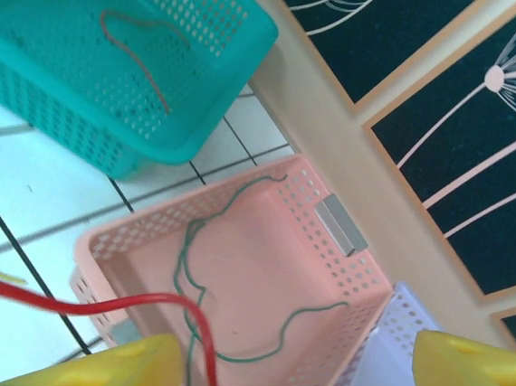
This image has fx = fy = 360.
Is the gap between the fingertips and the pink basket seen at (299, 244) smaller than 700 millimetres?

yep

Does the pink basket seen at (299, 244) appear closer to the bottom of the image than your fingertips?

nope

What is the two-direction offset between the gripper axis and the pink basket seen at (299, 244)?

right 10 millimetres, down 172 millimetres

